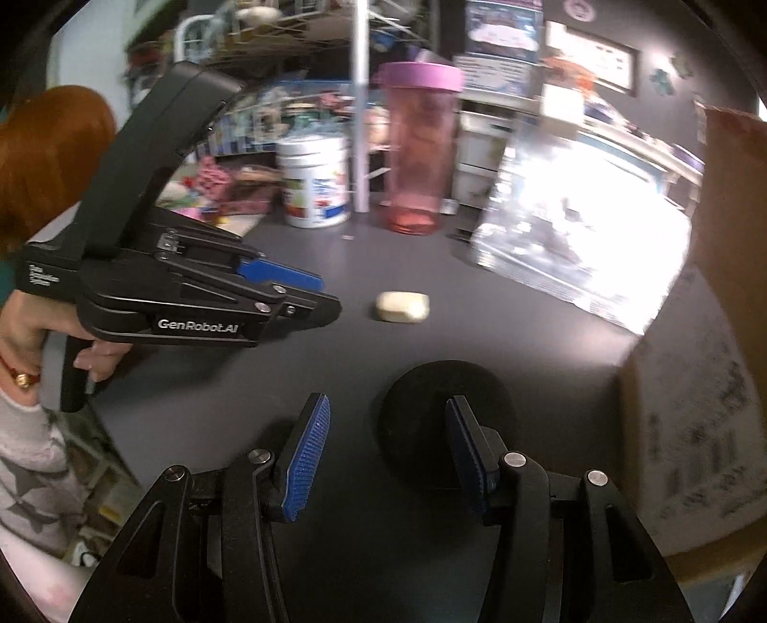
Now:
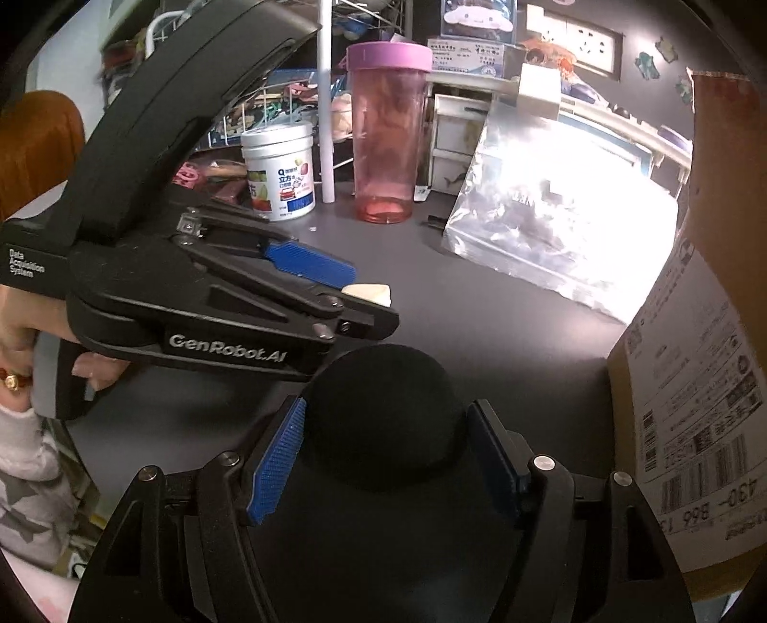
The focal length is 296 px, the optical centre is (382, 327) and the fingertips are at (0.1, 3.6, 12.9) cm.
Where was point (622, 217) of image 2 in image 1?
[635, 234]
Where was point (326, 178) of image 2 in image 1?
[359, 188]
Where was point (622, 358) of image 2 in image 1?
[631, 365]
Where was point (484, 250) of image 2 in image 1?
[508, 263]
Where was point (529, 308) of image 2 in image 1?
[549, 318]
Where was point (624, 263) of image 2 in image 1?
[637, 278]
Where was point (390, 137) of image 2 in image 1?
[420, 151]
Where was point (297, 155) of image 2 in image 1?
[332, 166]
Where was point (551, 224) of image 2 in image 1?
[568, 239]
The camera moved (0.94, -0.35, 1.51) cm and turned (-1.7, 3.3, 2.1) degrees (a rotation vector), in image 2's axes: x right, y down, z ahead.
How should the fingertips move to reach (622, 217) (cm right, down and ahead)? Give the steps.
Match in image 1: (635, 234)
Lens distortion: too large to triangulate
Depth ≈ 19.0 cm
Right of the camera ≈ 22.0 cm
Down from the camera ≈ -10.1 cm
Offset = (right, down, depth) - fingertips = (22.0, -10.1, 19.0) - (0.1, 3.6, 12.9) = (21.9, -13.7, 6.1) cm
Between the fingers? no
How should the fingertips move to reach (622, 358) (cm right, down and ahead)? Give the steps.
Match in image 1: (631, 365)
Lens distortion: too large to triangulate
Depth ≈ 12.9 cm
Right of the camera ≈ 13.9 cm
Down from the camera ≈ 1.8 cm
Offset = (right, down, depth) - fingertips = (13.9, 1.8, 12.9) - (0.1, 3.6, 12.9) = (13.8, -1.8, 0.0) cm
Between the fingers? no
